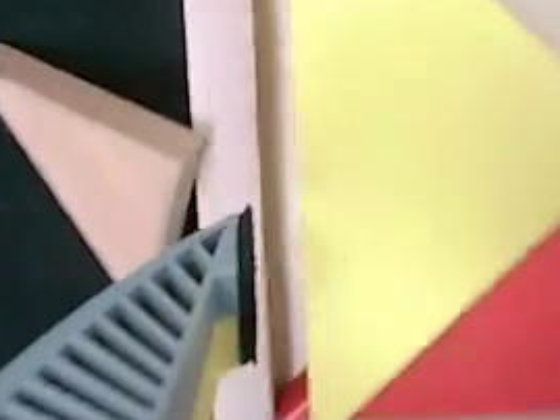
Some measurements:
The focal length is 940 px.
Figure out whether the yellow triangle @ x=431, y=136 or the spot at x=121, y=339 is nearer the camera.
The spot at x=121, y=339.
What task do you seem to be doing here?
I seem to be handling or arranging flat coloured shapes, though the exact goal isn't clear from this view.
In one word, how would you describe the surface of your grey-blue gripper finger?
Ribbed
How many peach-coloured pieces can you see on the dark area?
I can see one peach-coloured piece there.
